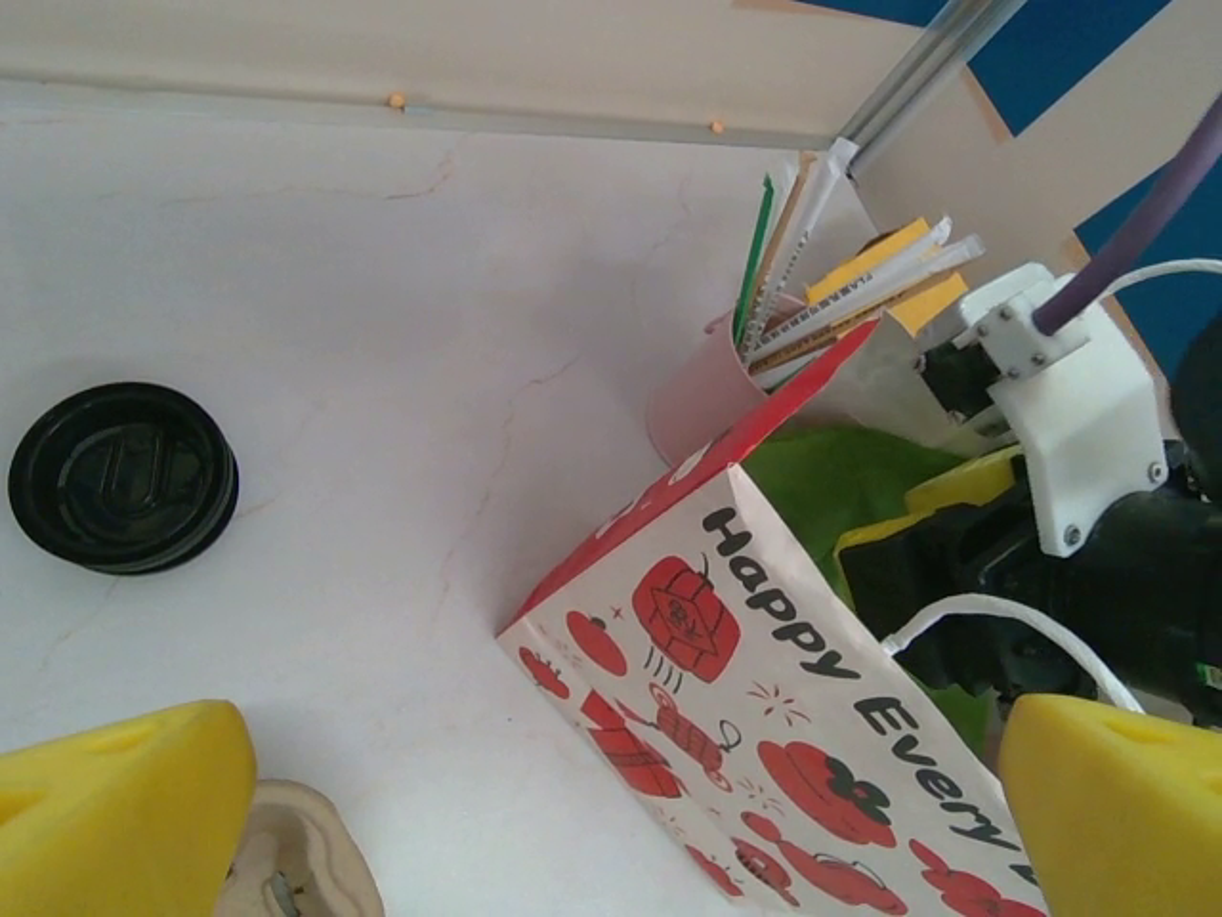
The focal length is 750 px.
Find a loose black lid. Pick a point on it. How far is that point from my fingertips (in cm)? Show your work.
Where the fingertips would meet: at (624, 736), depth ~ 9.4 cm
Loose black lid: at (125, 480), depth ~ 35.9 cm
Ahead = object depth - fingertip depth = 35.9 - 9.4 = 26.5 cm
Right of the fingertips ~ -23.7 cm
Down from the fingertips ~ -2.4 cm
Total distance = sqrt(ahead**2 + right**2 + down**2) = sqrt(26.5**2 + (-23.7)**2 + (-2.4)**2) = 35.6 cm
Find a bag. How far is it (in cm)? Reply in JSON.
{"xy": [841, 726], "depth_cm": 24.6}
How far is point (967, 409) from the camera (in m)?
0.218
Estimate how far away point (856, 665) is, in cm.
22.4
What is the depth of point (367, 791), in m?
0.376
